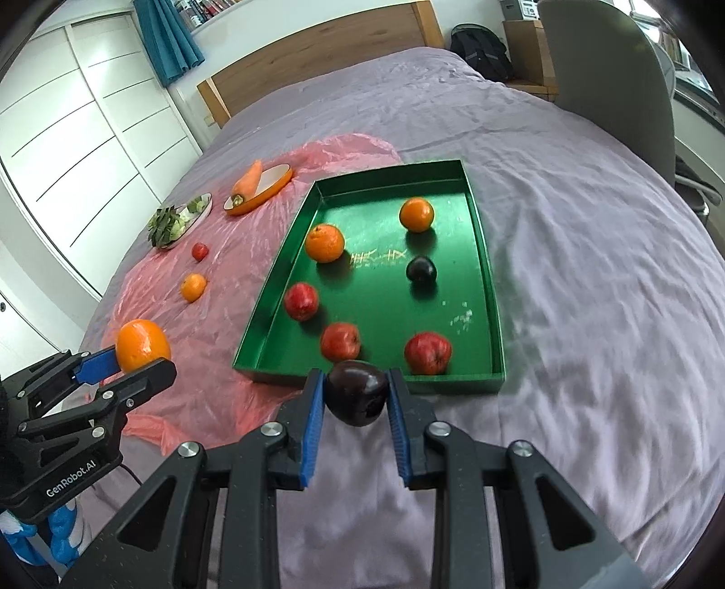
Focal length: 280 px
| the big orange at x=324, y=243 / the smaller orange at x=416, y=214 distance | 10.2 centimetres |
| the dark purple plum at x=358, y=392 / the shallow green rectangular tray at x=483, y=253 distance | 19.0 centimetres |
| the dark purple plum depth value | 10.3 centimetres |
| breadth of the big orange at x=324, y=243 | 4.5 centimetres |
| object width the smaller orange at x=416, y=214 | 3.9 centimetres |
